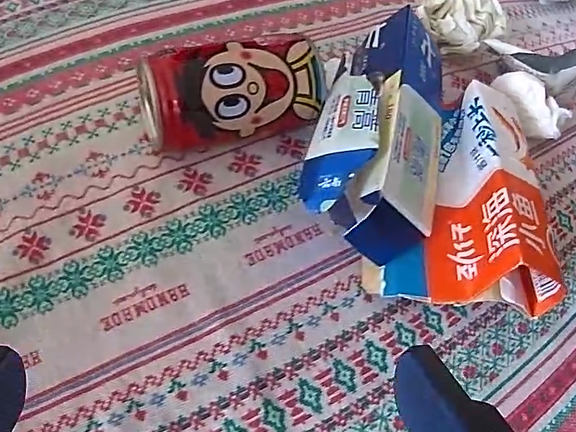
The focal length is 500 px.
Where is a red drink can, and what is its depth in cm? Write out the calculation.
Location: (217, 92)
Opposite edges: (223, 43), (239, 139)
Size in pixels = √((239 - 223)² + (139 - 43)²) = 97 px
Real size ≈ 4.8 cm
Distance from the camera = focal length · real size / size in pixels = 500 · 4.8 / 97 = 24.7 cm
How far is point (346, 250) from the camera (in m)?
0.240
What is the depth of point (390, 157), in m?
0.206
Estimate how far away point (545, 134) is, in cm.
26.8
